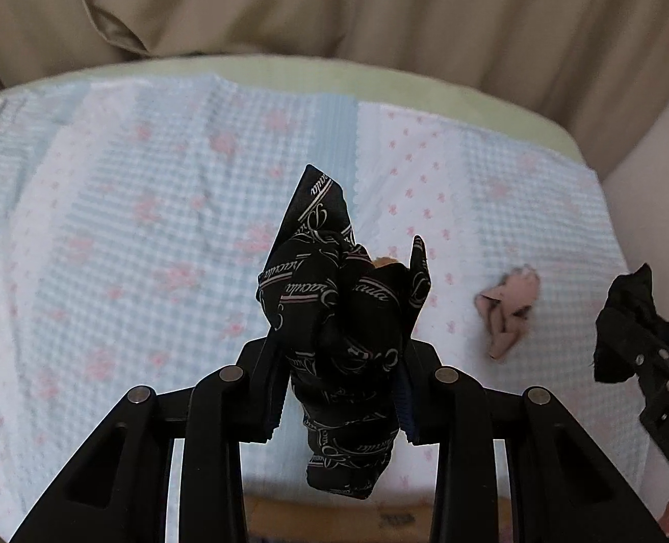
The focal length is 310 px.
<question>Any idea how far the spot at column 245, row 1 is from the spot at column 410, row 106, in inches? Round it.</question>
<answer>about 14 inches</answer>
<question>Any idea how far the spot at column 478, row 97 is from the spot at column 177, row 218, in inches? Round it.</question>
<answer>about 21 inches</answer>
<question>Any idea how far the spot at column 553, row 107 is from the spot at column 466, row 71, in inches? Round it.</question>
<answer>about 11 inches</answer>
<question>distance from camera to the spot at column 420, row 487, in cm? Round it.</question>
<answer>about 27 centimetres</answer>
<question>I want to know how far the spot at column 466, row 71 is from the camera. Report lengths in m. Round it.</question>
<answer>about 0.51 metres</answer>
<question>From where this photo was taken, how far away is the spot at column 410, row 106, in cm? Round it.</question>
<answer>about 43 centimetres</answer>
